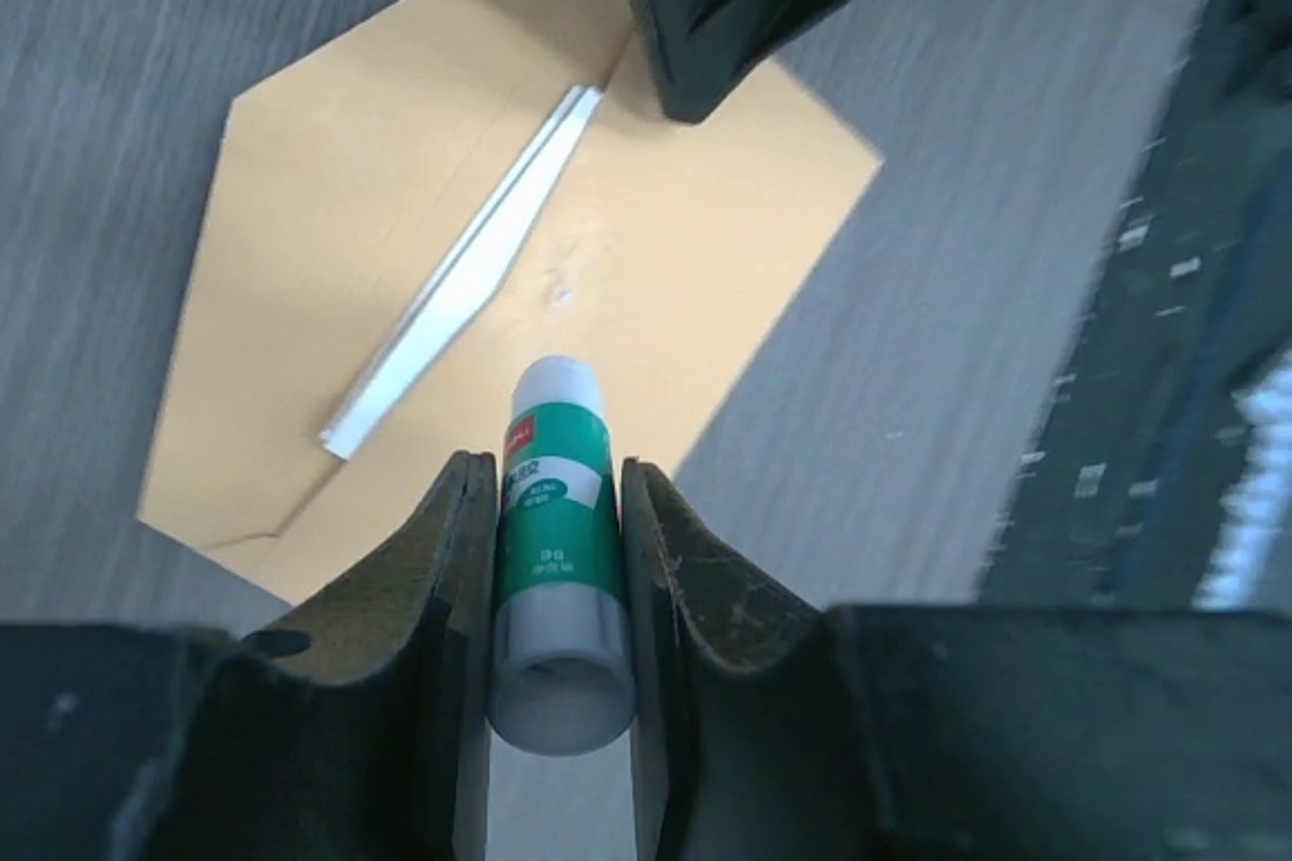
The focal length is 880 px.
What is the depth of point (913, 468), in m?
0.310
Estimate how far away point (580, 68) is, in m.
0.259
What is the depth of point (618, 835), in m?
0.298
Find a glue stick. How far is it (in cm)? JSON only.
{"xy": [564, 685], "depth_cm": 11.0}
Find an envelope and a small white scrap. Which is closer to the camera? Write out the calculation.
Envelope: pixel (678, 238), depth ≈ 27.3 cm
Small white scrap: pixel (1255, 506), depth ≈ 35.2 cm
Comparison: 27.3 < 35.2
Closer to the camera: envelope
